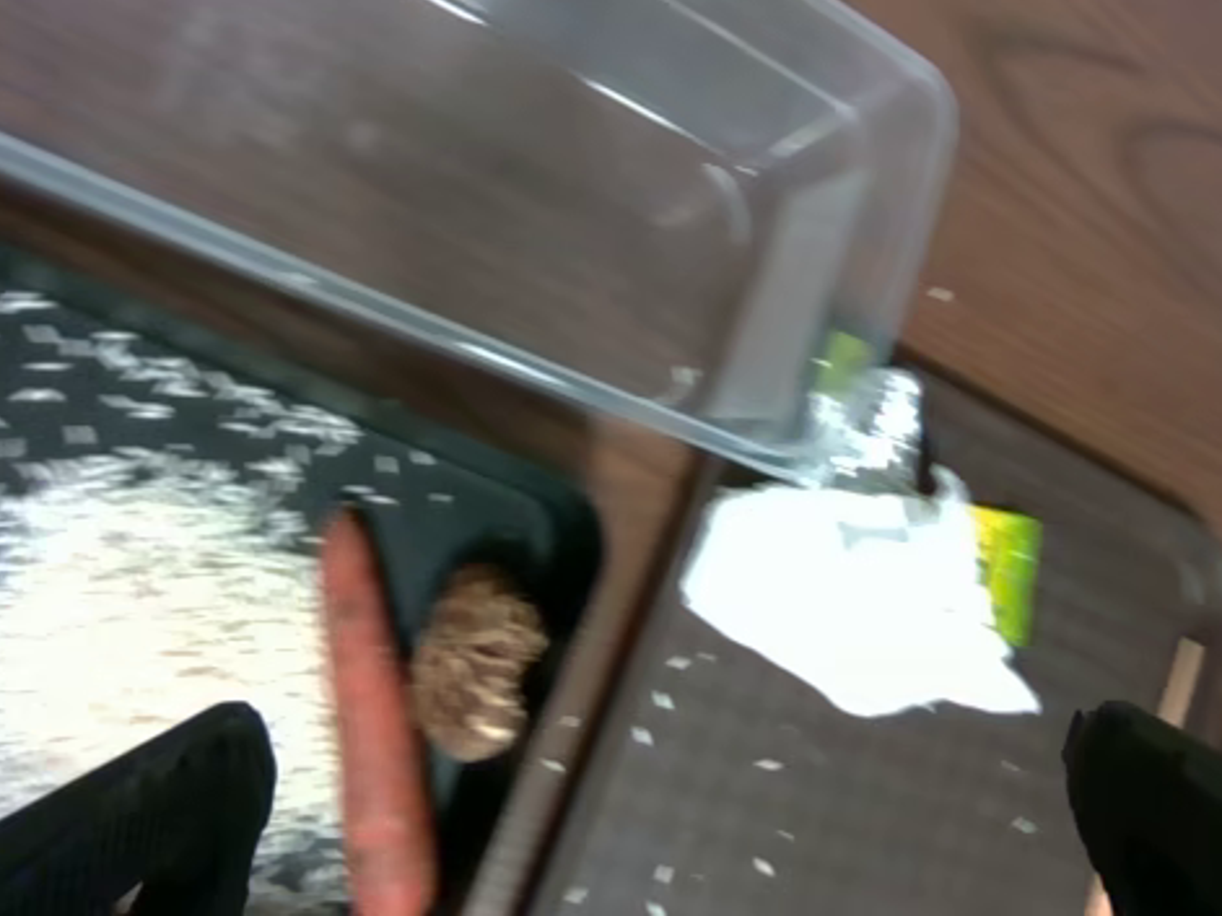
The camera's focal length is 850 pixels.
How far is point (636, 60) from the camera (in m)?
0.291
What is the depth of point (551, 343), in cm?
30.7
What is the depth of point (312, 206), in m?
0.277
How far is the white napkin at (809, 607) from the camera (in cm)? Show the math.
Real span ≈ 11.1 cm
Opposite edges: (704, 617), (985, 591)
Span in the image = √((985 - 704)² + (617 - 591)²) = 282 px
Distance from the camera = focal length × real span / span in the image = 850 × 11.1 / 282 = 33.5 cm
